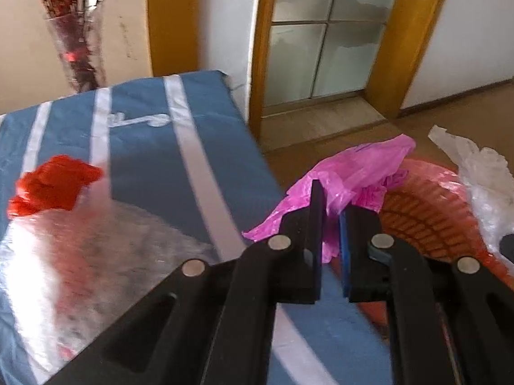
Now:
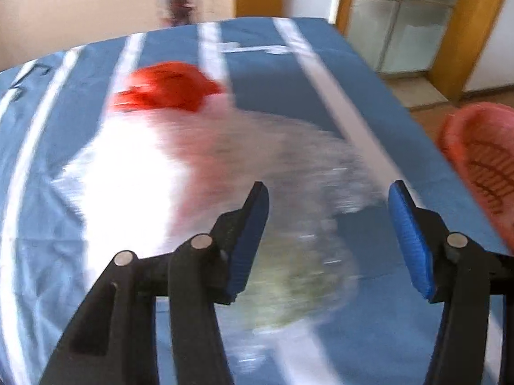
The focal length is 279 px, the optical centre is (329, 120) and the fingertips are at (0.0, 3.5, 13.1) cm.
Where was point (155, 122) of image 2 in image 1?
[36, 227]
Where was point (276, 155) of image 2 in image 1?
[130, 255]
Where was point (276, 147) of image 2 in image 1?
[131, 246]
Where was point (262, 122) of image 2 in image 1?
[122, 219]
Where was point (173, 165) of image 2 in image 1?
[46, 273]
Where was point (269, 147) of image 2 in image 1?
[125, 247]
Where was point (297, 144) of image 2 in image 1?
[147, 243]
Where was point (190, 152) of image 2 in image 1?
[59, 259]
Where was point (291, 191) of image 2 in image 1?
[142, 287]
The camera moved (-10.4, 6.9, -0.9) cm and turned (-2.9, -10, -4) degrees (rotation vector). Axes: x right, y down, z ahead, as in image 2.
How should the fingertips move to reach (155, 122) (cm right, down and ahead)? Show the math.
Same point in image 1: (36, 227)
Lens distortion: too large to triangulate
Depth by eye: about 17.8 cm
Right of the camera: about -12.9 cm
Down from the camera: about 0.1 cm
Offset = (right, down, depth) - fingertips = (-12.9, 0.1, 17.8) - (0.0, 3.5, 13.1) = (-12.9, -3.4, 4.7) cm
Between the fingers? no
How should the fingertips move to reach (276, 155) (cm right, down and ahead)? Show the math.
Same point in image 1: (130, 255)
Lens distortion: too large to triangulate
Depth by eye: about 21.4 cm
Right of the camera = (x - centre x) * depth / focal length = (276 - 329) * 21.4 / 279 = -4.1 cm
Down from the camera = (y - centre y) * depth / focal length = (155 - 120) * 21.4 / 279 = 2.7 cm
Offset = (right, down, depth) - fingertips = (-4.1, 2.7, 21.4) - (0.0, 3.5, 13.1) = (-4.1, -0.8, 8.3) cm
Between the fingers? no
